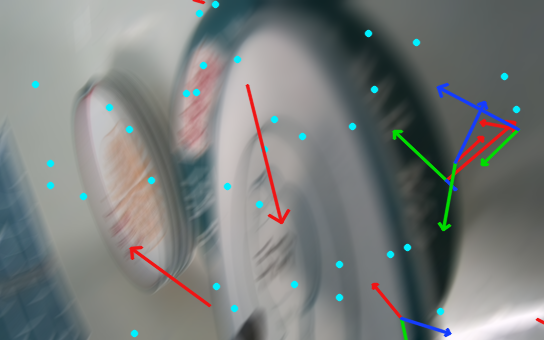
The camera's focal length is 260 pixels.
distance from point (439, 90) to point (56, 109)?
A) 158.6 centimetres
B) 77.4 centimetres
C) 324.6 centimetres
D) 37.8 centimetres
D) 37.8 centimetres

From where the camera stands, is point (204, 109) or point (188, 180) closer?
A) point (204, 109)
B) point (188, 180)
A) point (204, 109)

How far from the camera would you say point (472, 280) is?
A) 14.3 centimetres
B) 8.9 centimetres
B) 8.9 centimetres

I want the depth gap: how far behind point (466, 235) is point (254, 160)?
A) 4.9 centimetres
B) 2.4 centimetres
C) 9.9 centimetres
A) 4.9 centimetres

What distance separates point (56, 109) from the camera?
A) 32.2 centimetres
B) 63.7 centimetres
A) 32.2 centimetres

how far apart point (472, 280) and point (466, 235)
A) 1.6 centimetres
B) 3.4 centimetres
A) 1.6 centimetres

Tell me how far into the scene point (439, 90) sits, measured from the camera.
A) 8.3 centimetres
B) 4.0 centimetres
A) 8.3 centimetres

